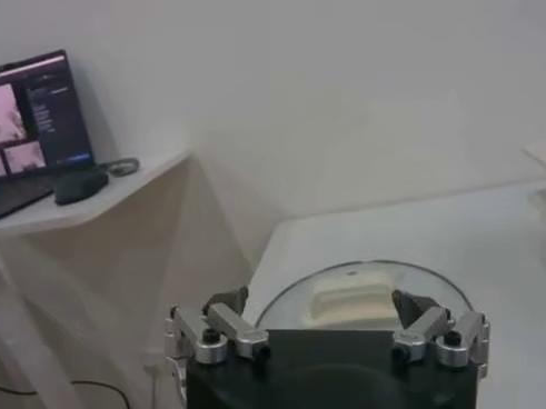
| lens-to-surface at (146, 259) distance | 101.1 cm |
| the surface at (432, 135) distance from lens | 70.7 cm |
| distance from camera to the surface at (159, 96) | 82.5 cm |
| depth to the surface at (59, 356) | 127.3 cm |
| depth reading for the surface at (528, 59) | 62.0 cm |
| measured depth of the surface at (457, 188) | 72.6 cm |
